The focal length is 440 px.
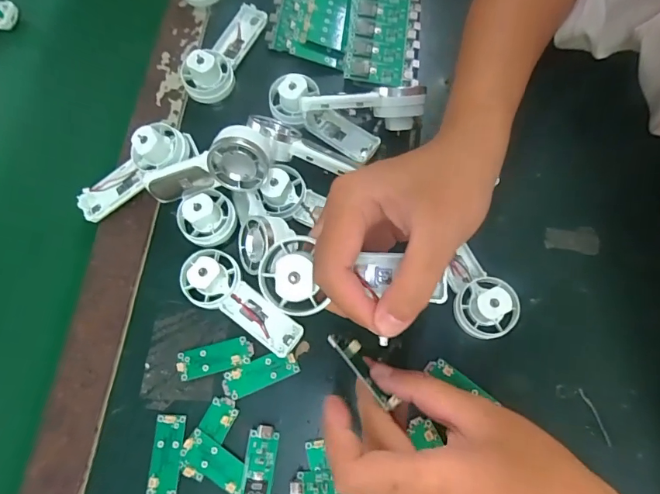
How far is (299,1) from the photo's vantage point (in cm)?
37.0

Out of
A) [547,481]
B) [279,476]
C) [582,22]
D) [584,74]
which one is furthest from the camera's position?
[584,74]

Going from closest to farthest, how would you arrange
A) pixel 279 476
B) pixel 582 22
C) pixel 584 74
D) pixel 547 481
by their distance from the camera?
pixel 547 481 → pixel 279 476 → pixel 582 22 → pixel 584 74

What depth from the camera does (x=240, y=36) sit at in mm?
372

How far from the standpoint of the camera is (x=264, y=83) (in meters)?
0.365

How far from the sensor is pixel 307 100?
30.7 centimetres

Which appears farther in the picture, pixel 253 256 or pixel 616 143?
pixel 616 143

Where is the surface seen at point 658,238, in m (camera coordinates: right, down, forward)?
(0.236, -0.006, 0.309)

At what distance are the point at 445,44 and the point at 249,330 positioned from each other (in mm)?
283

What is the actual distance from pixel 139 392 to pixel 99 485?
6.0 centimetres

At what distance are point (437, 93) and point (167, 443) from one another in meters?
0.326

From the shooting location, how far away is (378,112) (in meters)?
0.321

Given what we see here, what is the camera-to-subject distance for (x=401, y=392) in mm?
220

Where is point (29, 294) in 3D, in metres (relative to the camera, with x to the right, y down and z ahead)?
(-0.341, 0.054, 0.501)

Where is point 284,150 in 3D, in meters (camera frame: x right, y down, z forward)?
(-0.032, -0.068, 0.312)

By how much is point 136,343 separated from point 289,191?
0.498 feet

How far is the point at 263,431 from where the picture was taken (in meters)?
0.279

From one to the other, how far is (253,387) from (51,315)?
0.347m

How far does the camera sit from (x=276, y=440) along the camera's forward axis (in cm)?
28.0

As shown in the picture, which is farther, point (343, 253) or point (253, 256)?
point (253, 256)

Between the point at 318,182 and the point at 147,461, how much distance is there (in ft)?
0.716

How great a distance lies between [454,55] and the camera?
368mm

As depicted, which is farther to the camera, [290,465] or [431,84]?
[431,84]
